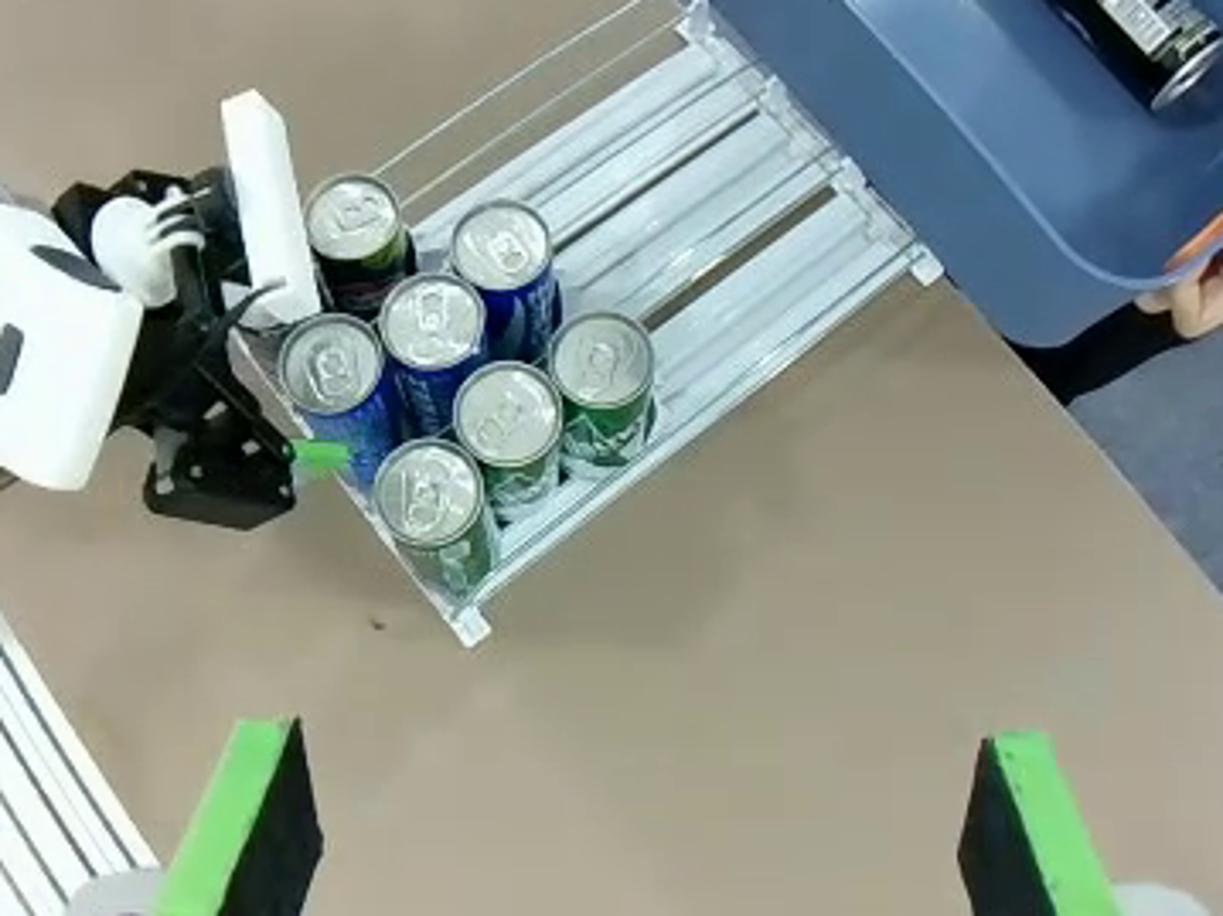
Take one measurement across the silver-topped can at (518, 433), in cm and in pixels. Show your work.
Physical size ≈ 4.5 cm
Edge pixels: (473, 456), (559, 414)
Size in the image = √((559 - 473)² + (456 - 414)²) = 96 px
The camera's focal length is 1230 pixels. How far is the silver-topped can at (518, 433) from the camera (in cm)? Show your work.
Depth = focal length · physical size / size in the image = 1230 · 4.5 / 96 = 57.7 cm
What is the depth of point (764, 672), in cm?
68.1
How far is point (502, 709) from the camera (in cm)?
67.1
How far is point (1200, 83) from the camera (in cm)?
55.9
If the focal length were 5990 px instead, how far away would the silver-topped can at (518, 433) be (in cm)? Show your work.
Depth = focal length · physical size / size in the image = 5990 · 4.5 / 96 = 280.8 cm
